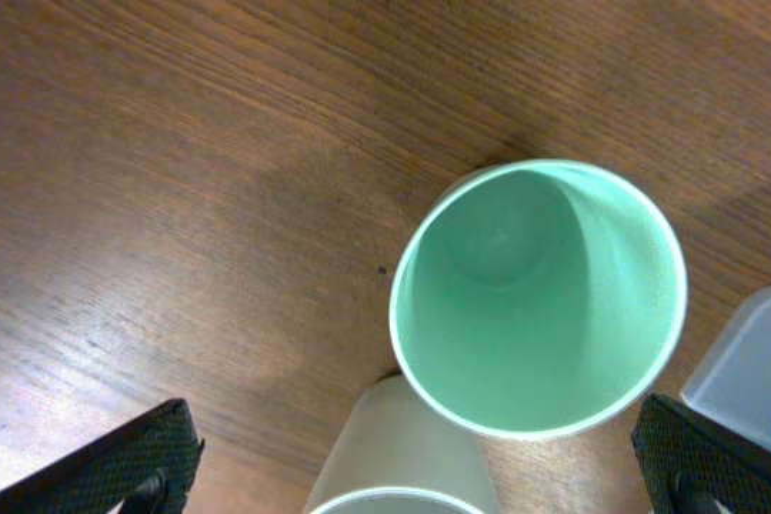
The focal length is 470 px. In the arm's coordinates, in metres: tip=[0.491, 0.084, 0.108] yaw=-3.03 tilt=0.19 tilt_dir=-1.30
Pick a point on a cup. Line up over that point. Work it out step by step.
Cup: pixel (538, 309)
Spot straight below the gripper: (424, 325)
Error right in the picture ≈ 0.045 m
Error up in the picture ≈ -0.009 m, after correcting for the viewing angle (in raw pixels, the point is above the landing spot)
Picture right, in the arm's axes = (cos(yaw), sin(yaw)) = (cos(-3.03), sin(-3.03)) = (-0.994, -0.111)
Picture up, in the arm's axes = (-sin(yaw), cos(yaw)) = (0.111, -0.994)
Move = error right × picture right + error up × picture up = 0.045 × (-0.994, -0.111) + (-0.009) × (0.111, -0.994) = (-0.046, 0.004) m
Target = tip + move = (0.491, 0.084) + (-0.046, 0.004) = (0.445, 0.088) m
Length of the move = √((-0.046)² + 0.004²) = 0.046 m
Lined up already (within 0.02 m)? 0.046 ≥ 0.02, so no
